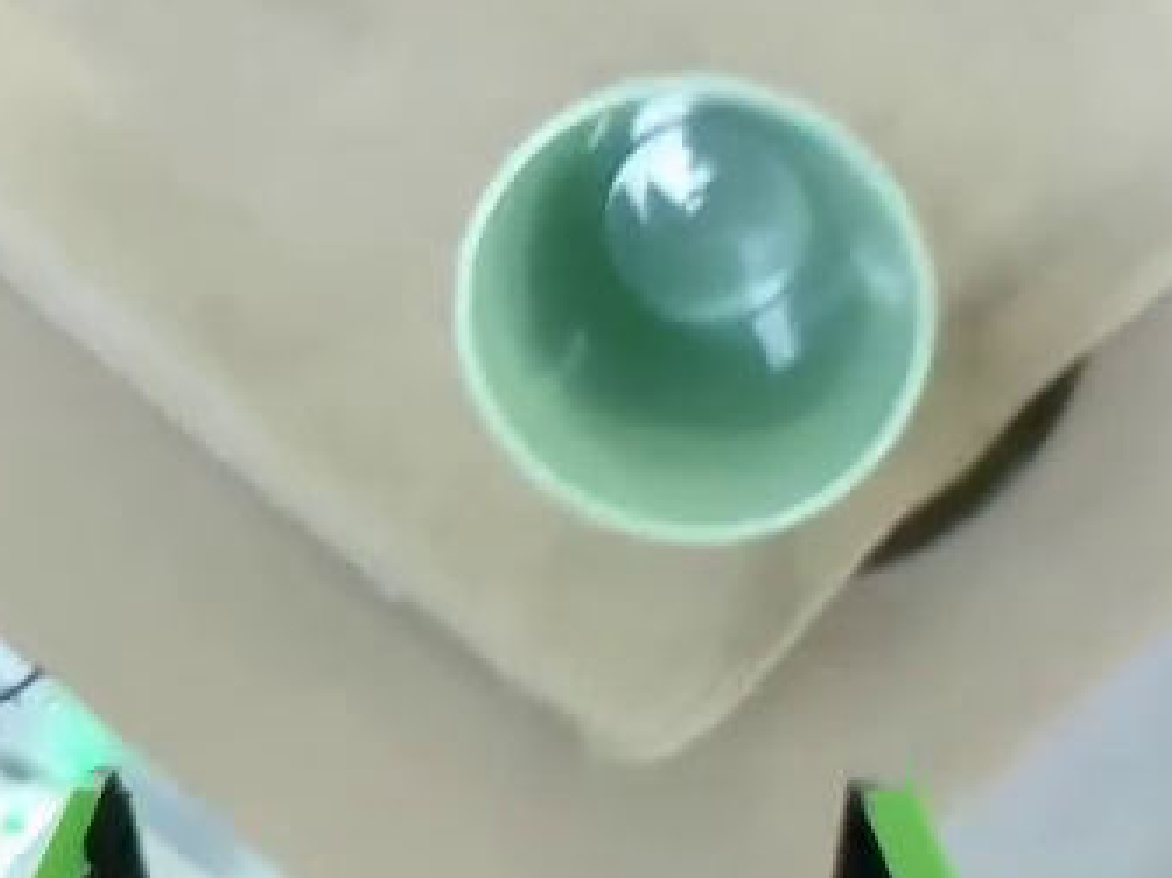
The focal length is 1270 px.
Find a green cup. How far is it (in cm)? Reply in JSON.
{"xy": [694, 271], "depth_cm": 37.4}
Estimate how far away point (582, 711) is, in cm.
41.5
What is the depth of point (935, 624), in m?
0.41
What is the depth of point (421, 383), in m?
0.40
